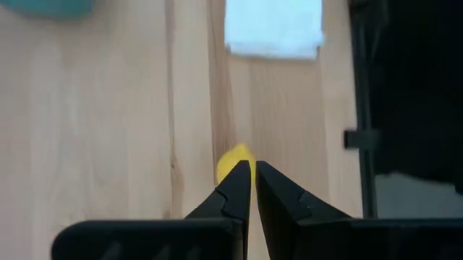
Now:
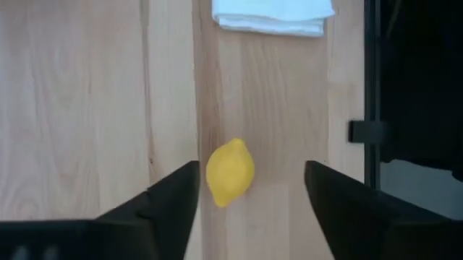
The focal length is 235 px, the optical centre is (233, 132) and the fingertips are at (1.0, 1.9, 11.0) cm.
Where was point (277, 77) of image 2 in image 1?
[279, 94]
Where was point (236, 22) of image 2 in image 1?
[244, 49]
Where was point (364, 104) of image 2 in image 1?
[356, 115]
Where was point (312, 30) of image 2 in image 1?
[307, 55]
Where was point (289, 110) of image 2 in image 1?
[291, 122]
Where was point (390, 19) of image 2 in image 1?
[372, 44]
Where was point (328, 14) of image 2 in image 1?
[320, 43]
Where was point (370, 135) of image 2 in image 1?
[363, 141]
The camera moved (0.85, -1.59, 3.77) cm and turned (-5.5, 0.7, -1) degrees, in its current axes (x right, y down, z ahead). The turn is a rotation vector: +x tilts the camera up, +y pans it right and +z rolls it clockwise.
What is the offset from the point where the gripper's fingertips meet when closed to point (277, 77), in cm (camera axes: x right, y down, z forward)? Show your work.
Match in image 1: (279, 94)
Lens distortion: small
Corrected for the turn = (279, 94) rotated by (5.5, -0.7, 1) degrees = (278, 71)
Disparity in y = 71 - 77 = -6 px, too small to triangulate
Depth ≈ 23.9 cm
Right of the camera = (x - centre x) · depth / focal length = (277 - 233) · 23.9 / 235 = 4.5 cm
Down from the camera = (y - centre y) · depth / focal length = (77 - 132) · 23.9 / 235 = -5.6 cm
From the fingertips = (right, down, depth) - fingertips = (4.5, -5.6, 23.9) - (1.0, 1.9, 11.0) = (3.5, -7.5, 12.9) cm
Would closing now pinch that exact spot? no
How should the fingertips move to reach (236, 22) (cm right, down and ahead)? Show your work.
Match in image 1: (244, 49)
Lens distortion: small
Corrected for the turn = (244, 49) rotated by (5.5, -0.7, 1) degrees = (243, 23)
Disparity in x = 243 - 236 = 7 px, too small to triangulate
Depth ≈ 22.0 cm
Right of the camera = (x - centre x) · depth / focal length = (236 - 233) · 22.0 / 235 = 0.3 cm
Down from the camera = (y - centre y) · depth / focal length = (22 - 132) · 22.0 / 235 = -10.3 cm
From the fingertips = (right, down, depth) - fingertips = (0.3, -10.3, 22.0) - (1.0, 1.9, 11.0) = (-0.7, -12.2, 11.0) cm
Would closing now pinch that exact spot? no
